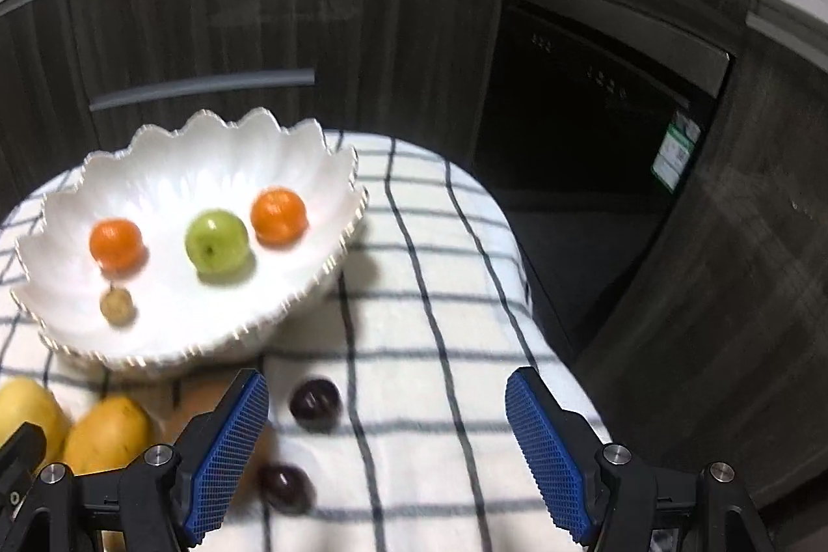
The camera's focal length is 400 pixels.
grip width for the dark round fruit at (316,401): 3 centimeters
viewer distance to the dark round fruit at (316,401): 21 centimeters
camera-nearest of the dishwasher and the white scalloped bowl: the white scalloped bowl
d(the white scalloped bowl at (168,177), the dark round fruit at (316,401)): 28 centimeters
